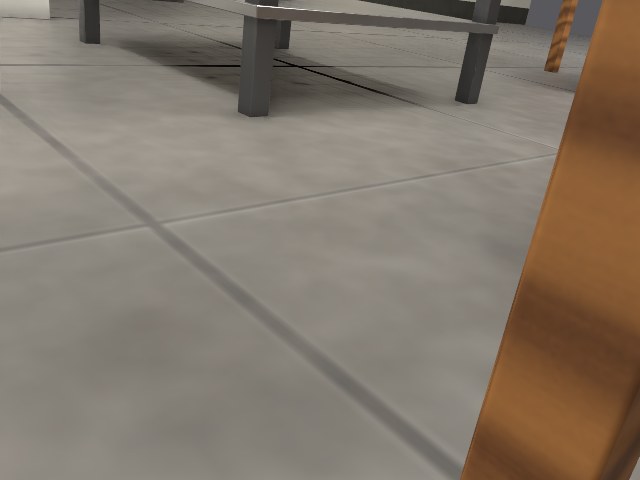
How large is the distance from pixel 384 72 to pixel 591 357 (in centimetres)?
122.4

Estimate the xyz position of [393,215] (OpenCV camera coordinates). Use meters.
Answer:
(0.063, -0.021, 0.505)

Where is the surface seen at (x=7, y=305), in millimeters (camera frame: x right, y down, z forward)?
(-165, 35, 313)

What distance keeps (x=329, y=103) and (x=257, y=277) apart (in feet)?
1.90

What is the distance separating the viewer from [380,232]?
46.7cm

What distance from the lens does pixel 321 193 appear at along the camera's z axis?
0.53 m

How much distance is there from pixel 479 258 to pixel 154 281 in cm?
23.7

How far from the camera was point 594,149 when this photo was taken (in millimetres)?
113

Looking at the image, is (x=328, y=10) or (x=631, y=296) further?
(x=328, y=10)

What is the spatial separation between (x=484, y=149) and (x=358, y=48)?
982 millimetres

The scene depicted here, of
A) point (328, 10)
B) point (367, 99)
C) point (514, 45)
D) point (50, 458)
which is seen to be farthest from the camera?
point (514, 45)

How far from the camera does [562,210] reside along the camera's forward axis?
0.12 meters

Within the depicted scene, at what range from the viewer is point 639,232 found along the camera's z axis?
109mm

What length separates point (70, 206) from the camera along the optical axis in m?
0.44

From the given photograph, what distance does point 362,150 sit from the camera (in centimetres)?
68.2

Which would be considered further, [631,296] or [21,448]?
[21,448]

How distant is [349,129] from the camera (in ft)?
2.52

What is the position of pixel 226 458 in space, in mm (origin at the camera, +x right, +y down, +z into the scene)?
(-37, 87, 236)

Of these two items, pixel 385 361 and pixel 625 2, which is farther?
pixel 385 361

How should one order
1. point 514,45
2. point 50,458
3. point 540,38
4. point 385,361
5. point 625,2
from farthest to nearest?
point 540,38 > point 514,45 > point 385,361 > point 50,458 > point 625,2

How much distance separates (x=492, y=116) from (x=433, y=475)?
824 mm

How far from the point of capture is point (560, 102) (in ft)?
3.95

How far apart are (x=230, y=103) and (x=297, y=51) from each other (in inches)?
25.98
